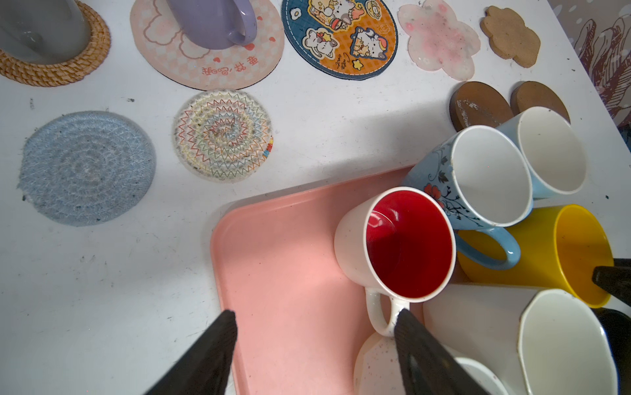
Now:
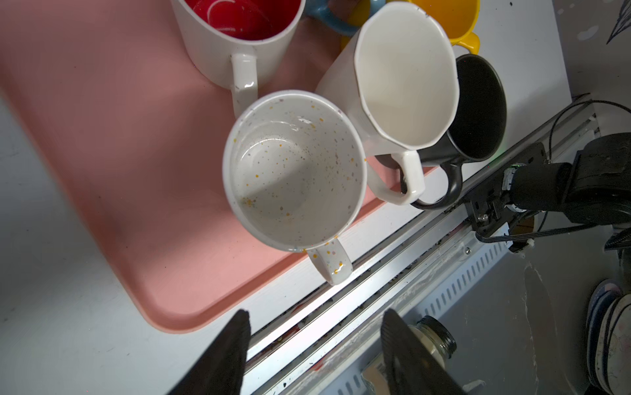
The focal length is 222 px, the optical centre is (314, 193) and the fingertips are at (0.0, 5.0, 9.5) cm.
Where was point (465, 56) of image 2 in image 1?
[606, 311]
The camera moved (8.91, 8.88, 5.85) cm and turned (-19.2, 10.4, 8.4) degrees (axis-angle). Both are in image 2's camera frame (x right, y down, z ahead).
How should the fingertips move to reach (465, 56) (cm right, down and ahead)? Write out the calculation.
Match in image 1: (606, 311)
Lens distortion: small, but non-square pixels can throw off triangulation
Estimated depth ≈ 17.6 cm
Right of the camera ≈ 12.1 cm
Down from the camera ≈ -10.2 cm
From the fingertips = (right, down, depth) − fingertips = (12.1, -10.2, 17.6) − (0.0, 5.0, 9.5) = (12.1, -15.2, 8.1) cm
Between the fingers? no
